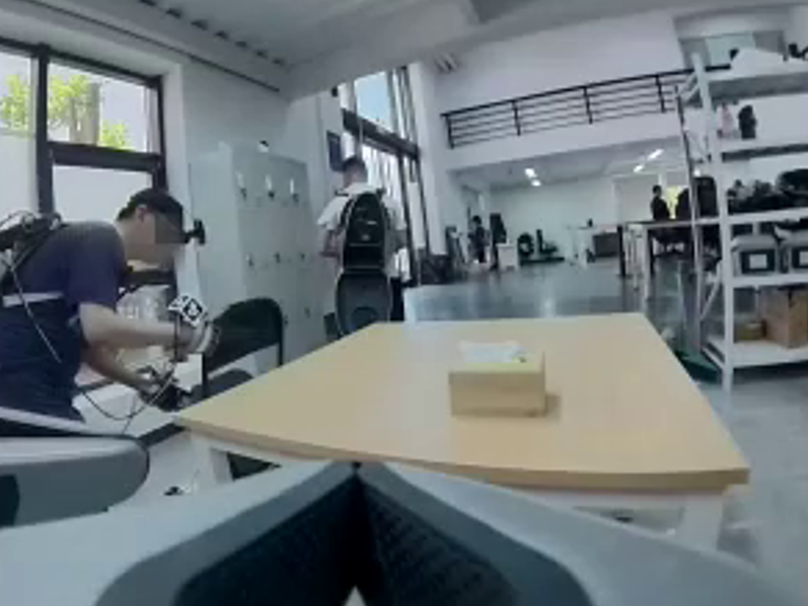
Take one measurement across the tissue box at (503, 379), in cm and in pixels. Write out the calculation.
Real span ≈ 15.5 cm
Endpoints: (449, 379), (543, 379)
Apparent span = 543 - 449 = 94 px
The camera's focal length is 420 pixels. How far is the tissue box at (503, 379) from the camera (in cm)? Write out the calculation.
Distance from the camera = focal length × real span / apparent span = 420 × 15.5 / 94 = 69.3 cm
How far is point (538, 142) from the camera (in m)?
4.85
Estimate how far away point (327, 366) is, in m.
1.10
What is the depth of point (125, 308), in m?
2.59
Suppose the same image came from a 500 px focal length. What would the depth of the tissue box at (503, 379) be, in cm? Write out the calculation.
Distance from the camera = focal length × real span / apparent span = 500 × 15.5 / 94 = 82.4 cm
